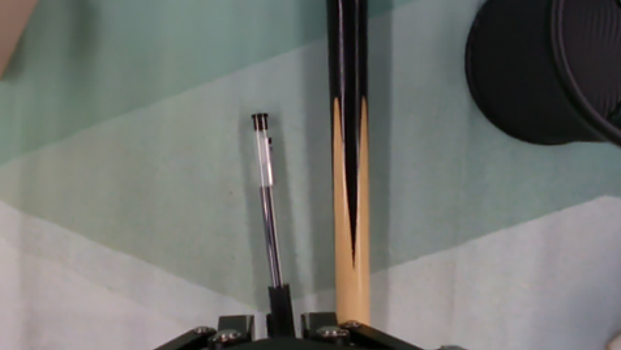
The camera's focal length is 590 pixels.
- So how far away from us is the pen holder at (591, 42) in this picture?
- about 29.0cm
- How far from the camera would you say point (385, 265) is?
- about 29.4cm
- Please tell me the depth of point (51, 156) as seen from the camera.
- about 27.9cm
